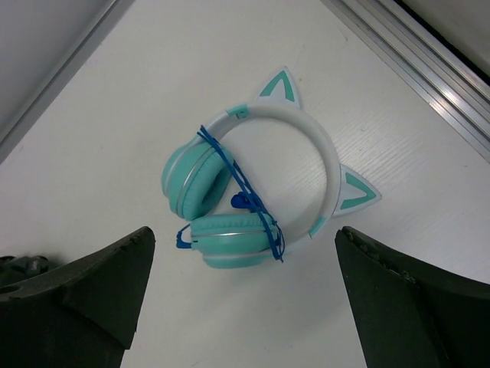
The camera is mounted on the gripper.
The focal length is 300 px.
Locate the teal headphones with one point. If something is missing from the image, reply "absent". <195, 180>
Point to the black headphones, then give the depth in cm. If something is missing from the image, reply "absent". absent
